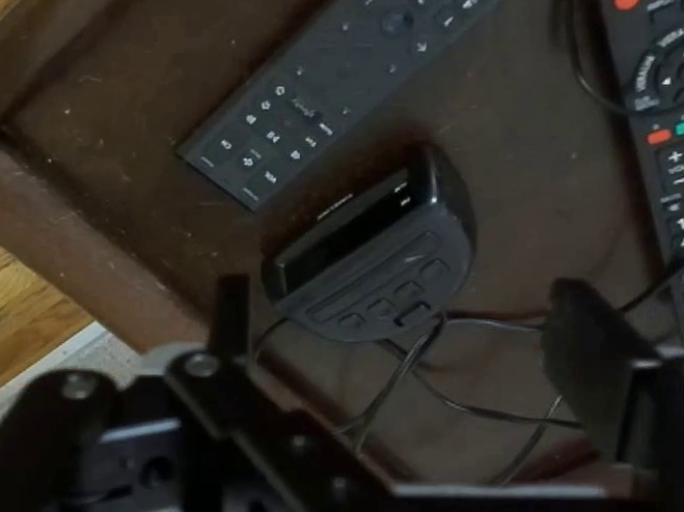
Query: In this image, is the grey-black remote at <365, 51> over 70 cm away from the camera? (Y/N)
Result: N
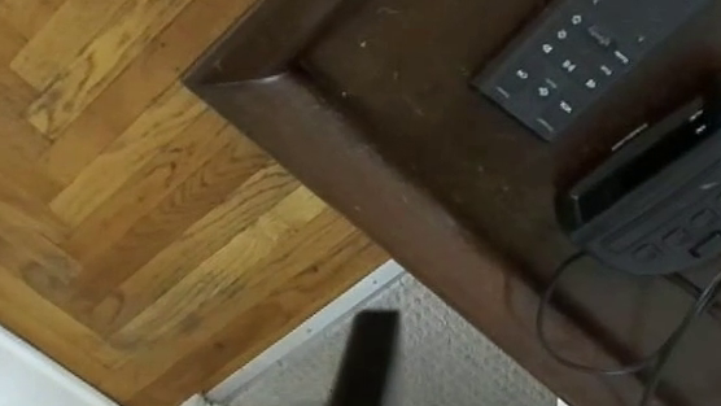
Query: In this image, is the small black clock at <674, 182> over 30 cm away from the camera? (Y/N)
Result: Y
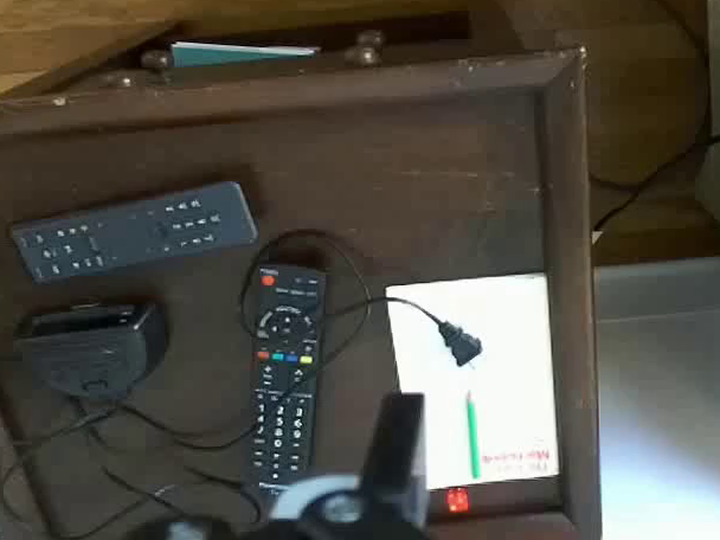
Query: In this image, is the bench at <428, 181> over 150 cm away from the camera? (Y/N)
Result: N
